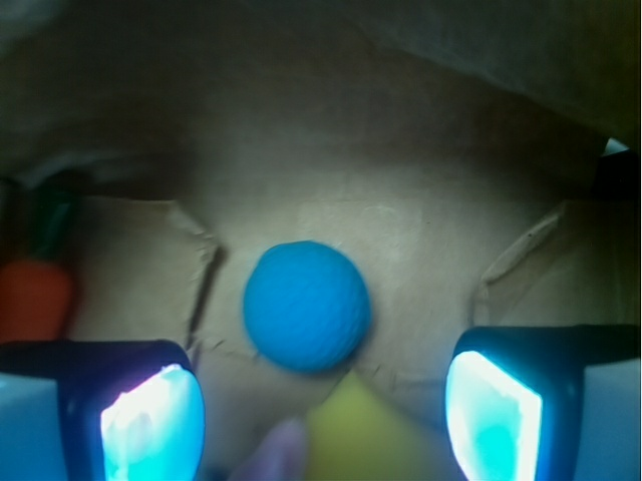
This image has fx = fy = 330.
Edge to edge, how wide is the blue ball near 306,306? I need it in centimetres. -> roughly 4.0 centimetres
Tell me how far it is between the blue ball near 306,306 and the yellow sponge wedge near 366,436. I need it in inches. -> roughly 1.6 inches
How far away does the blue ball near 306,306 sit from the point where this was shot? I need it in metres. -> roughly 0.095 metres
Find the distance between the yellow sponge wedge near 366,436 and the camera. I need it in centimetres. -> roughly 9.1 centimetres
